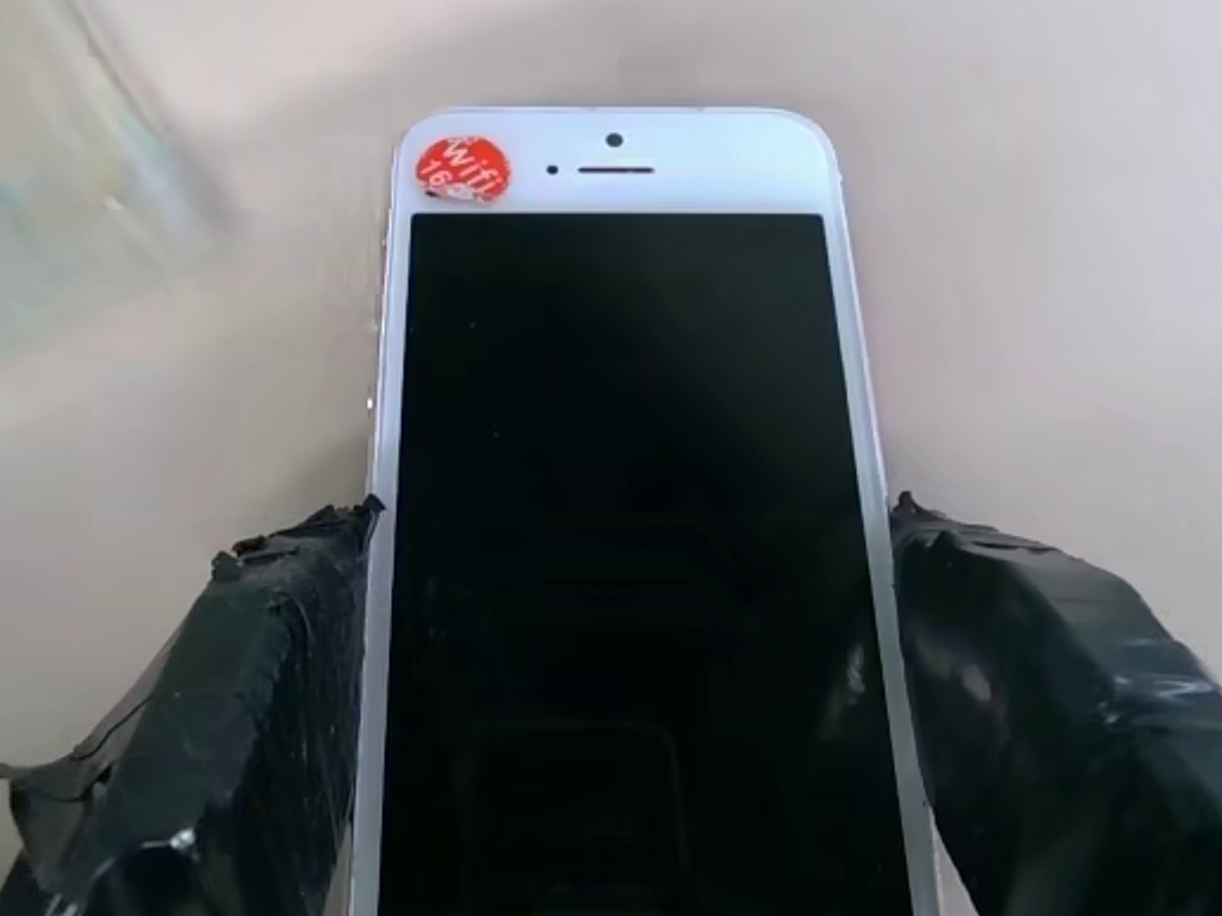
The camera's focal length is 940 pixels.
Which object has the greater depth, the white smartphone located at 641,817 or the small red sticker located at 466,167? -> The small red sticker
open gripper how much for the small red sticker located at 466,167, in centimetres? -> 1.2 centimetres
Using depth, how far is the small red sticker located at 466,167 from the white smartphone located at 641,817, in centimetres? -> 8.2 centimetres
